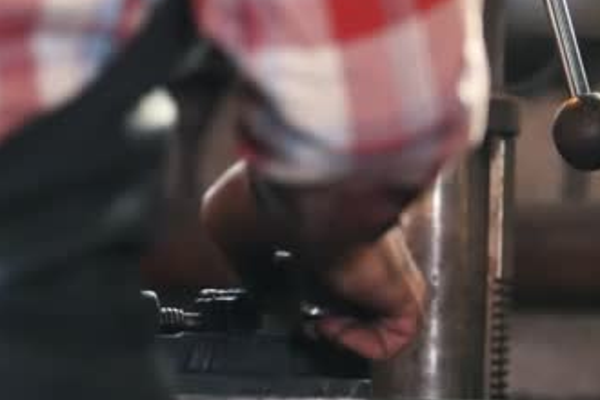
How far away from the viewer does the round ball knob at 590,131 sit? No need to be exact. about 134 cm
